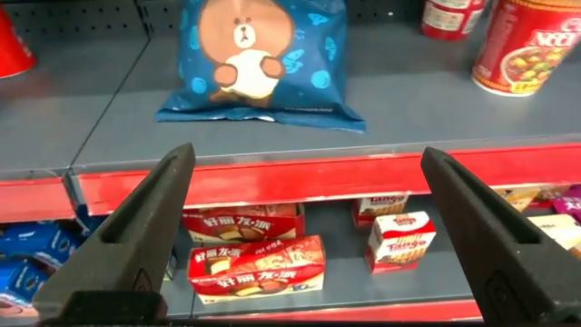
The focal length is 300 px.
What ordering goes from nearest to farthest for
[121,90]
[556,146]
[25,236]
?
1. [556,146]
2. [121,90]
3. [25,236]

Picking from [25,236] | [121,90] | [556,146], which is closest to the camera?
[556,146]

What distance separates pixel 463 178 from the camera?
10.1cm

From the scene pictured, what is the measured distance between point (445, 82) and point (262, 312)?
50.8 cm

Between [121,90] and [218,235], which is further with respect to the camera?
[218,235]

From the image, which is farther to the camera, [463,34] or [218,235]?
[218,235]

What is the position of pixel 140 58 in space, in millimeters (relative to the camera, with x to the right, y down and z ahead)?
(-216, -148, 423)

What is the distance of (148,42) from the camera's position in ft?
1.520

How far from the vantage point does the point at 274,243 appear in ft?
1.797

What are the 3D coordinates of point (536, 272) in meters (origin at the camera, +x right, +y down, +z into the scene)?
(0.056, 0.025, 0.069)

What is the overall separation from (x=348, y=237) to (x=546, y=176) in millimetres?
435

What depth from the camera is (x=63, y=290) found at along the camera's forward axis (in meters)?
0.063

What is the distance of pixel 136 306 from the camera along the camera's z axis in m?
0.060

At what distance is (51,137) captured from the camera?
305mm

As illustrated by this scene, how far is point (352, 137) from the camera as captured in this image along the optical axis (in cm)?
28.3

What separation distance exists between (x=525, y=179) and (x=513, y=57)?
11.9cm

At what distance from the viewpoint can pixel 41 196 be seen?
0.899 feet

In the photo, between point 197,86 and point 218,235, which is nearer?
point 197,86

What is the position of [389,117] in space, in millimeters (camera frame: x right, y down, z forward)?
(99, -45, 304)

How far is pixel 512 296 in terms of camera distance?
7.4 cm

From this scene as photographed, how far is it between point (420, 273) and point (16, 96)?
2.377ft

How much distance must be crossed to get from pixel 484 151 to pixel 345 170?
4.99 inches
